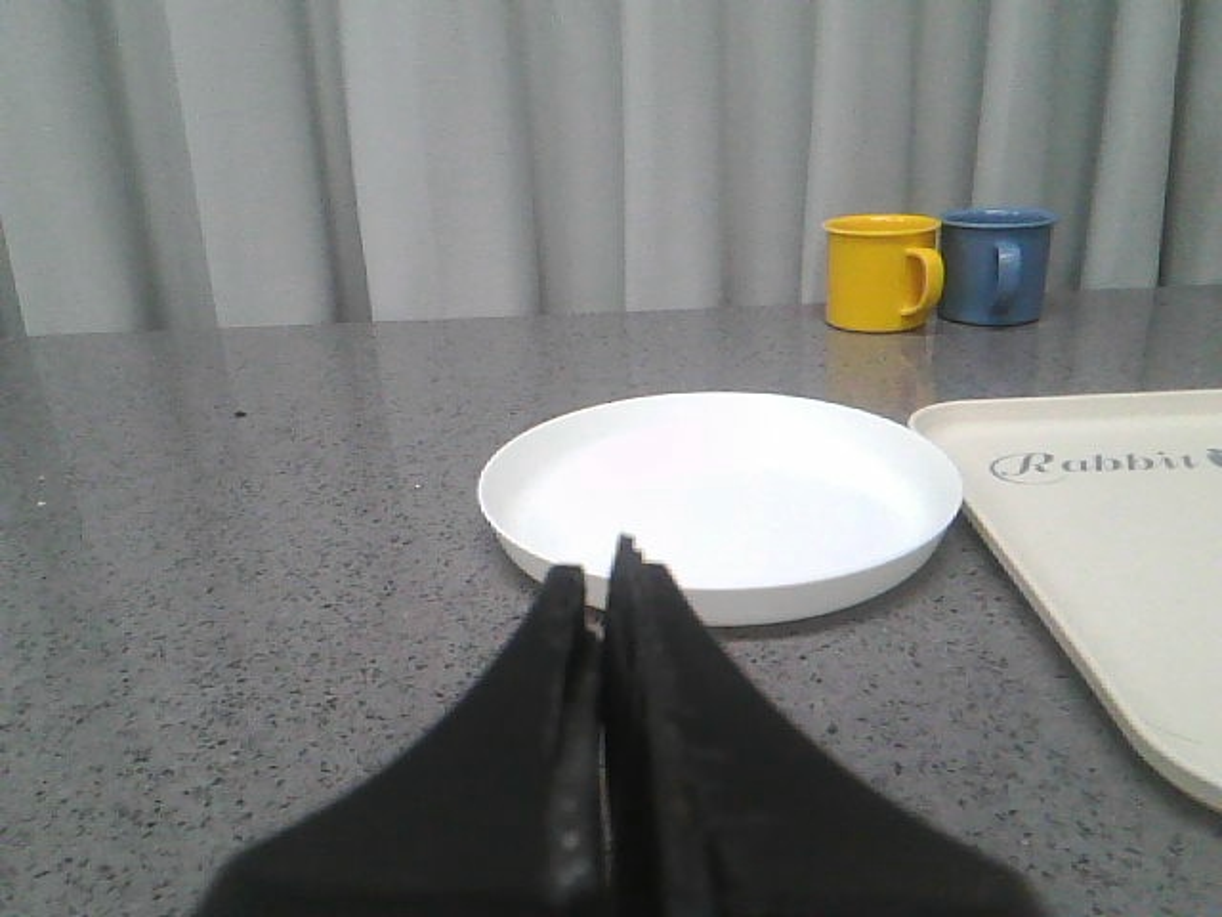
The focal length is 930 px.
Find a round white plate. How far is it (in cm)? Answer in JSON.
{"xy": [720, 503], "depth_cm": 38.9}
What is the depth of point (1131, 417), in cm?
43.8
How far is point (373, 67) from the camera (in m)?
0.661
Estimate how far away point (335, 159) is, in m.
0.699
